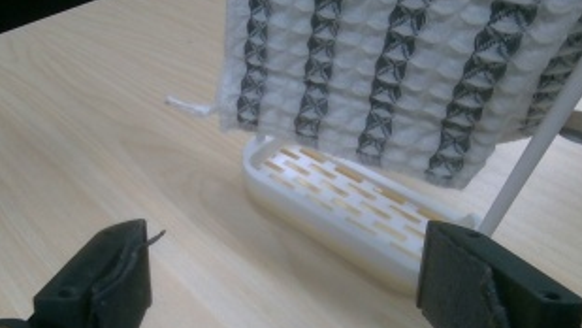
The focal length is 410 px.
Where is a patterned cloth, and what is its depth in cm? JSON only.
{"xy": [398, 78], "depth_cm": 17.4}
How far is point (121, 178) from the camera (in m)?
0.311
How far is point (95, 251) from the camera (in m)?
0.082
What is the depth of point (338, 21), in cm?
17.5
